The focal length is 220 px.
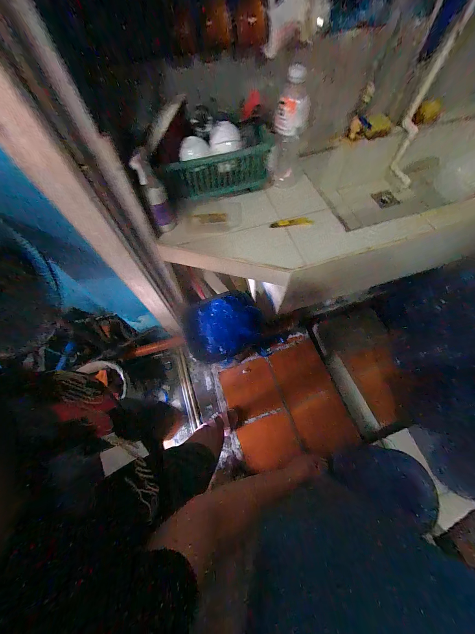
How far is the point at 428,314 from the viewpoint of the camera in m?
1.074

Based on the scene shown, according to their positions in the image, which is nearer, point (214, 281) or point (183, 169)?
point (183, 169)

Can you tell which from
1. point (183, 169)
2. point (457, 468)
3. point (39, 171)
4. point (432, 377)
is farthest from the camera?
point (432, 377)

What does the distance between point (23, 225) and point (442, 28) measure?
139.4 cm

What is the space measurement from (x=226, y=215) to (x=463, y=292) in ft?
3.505

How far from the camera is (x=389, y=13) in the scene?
65.0cm

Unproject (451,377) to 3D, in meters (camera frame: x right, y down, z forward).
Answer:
(0.980, 0.277, 1.030)

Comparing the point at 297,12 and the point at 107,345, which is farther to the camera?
the point at 107,345

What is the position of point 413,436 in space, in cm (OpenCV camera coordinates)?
(83.1, 56.3, 106.2)

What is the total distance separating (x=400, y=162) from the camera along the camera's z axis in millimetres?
1033

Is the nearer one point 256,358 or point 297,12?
point 297,12

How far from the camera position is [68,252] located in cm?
65.6

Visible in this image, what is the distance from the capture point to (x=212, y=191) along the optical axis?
73.0 cm

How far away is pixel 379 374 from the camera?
4.019 ft

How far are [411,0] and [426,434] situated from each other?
1.551m

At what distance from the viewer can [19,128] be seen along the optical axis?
0.399 m

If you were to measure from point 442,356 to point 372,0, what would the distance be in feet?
4.176

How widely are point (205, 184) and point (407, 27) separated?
793 mm

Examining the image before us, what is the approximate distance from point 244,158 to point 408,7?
2.087 feet

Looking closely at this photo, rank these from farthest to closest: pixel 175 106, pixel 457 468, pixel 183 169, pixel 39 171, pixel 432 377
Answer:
pixel 432 377, pixel 457 468, pixel 183 169, pixel 175 106, pixel 39 171

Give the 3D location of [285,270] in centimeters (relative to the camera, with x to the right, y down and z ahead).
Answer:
(14.7, -14.2, 69.0)

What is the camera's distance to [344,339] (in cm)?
132.5

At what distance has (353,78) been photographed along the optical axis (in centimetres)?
76.2
